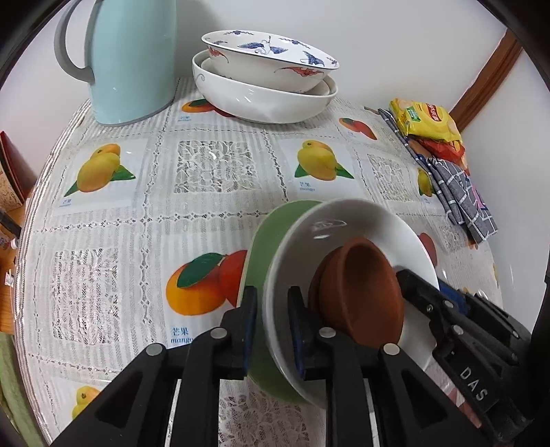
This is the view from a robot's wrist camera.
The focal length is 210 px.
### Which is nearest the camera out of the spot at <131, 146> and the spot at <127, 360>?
The spot at <127, 360>

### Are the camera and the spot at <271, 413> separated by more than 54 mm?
Yes

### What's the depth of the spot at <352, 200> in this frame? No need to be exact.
111 mm

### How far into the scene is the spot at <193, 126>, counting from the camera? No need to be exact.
210 mm

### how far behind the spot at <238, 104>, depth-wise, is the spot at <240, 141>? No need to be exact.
30 mm

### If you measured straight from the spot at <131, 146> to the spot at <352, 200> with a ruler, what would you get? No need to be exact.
223 mm

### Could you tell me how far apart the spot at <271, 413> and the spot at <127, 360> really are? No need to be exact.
112 mm

